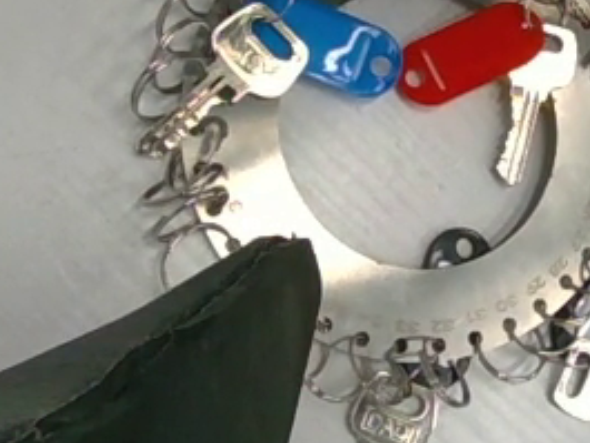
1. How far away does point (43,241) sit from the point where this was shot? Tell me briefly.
Point (43,241) lies at roughly 28.3 cm from the camera.
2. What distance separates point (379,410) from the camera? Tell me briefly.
The range from the camera to point (379,410) is 29.2 cm.
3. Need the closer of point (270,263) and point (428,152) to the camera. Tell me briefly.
Out of point (270,263) and point (428,152), closest to the camera is point (270,263).
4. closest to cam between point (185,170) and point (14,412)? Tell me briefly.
Looking at point (185,170) and point (14,412), the camera sits closer to point (14,412).
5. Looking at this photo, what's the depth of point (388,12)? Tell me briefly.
Point (388,12) appears at a camera distance of 30.4 cm.
